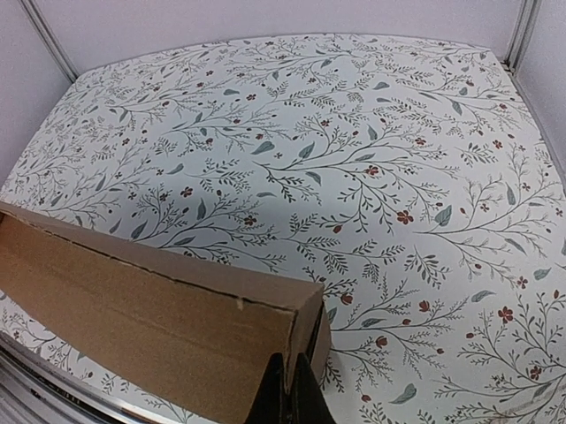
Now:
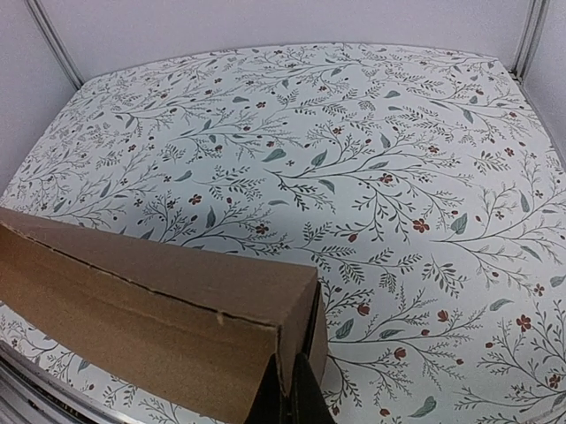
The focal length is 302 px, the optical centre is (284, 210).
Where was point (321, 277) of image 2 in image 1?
[306, 268]
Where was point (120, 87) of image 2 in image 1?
[114, 81]
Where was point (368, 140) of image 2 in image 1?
[355, 132]
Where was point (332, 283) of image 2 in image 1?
[317, 273]
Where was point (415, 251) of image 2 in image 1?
[398, 242]
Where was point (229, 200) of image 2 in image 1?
[219, 192]
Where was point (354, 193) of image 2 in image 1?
[339, 185]
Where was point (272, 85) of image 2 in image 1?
[263, 77]
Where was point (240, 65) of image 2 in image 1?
[231, 57]
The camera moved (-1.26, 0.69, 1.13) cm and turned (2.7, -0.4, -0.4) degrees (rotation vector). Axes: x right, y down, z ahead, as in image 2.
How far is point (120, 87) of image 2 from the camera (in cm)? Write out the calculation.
Match in image 1: (114, 81)
Lens distortion: too large to triangulate
Depth by eye ≈ 63.0 cm
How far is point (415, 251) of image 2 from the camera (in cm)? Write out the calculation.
Match in image 1: (398, 242)
Lens distortion: too large to triangulate
Depth by eye ≈ 29.8 cm
